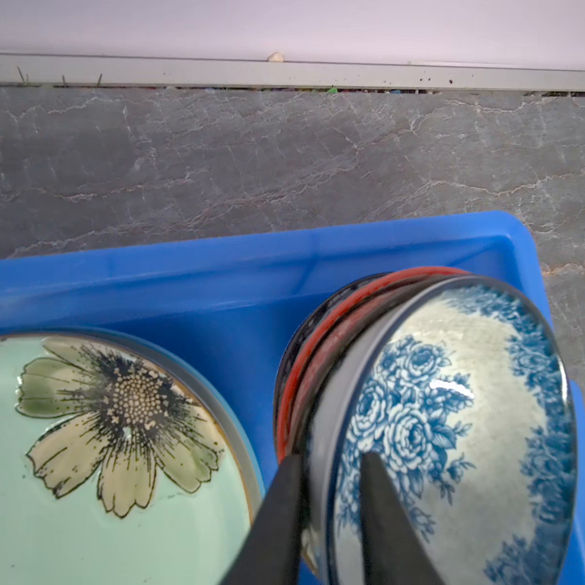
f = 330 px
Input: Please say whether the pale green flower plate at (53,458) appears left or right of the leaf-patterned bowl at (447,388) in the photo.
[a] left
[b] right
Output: [a] left
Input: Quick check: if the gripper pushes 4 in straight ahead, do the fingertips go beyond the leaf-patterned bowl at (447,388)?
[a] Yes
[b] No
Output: [a] Yes
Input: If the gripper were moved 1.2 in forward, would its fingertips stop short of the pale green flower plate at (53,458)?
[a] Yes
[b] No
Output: [a] Yes
